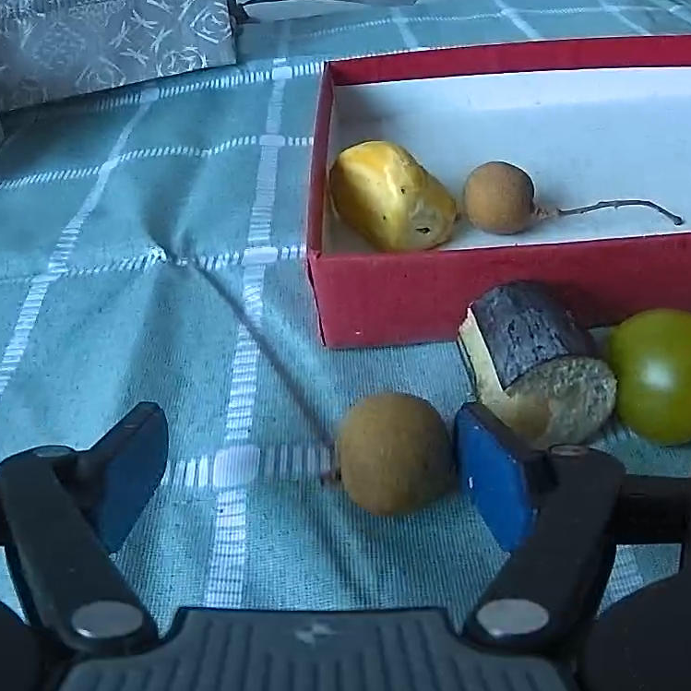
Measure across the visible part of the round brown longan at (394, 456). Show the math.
Actual span ≈ 2.9 cm
Edges: (389, 392), (399, 516)
Span in pixels = √((399 − 389)² + (516 − 392)²) = 124 px
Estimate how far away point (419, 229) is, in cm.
23.6
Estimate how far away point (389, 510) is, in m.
0.15
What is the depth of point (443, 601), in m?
0.13
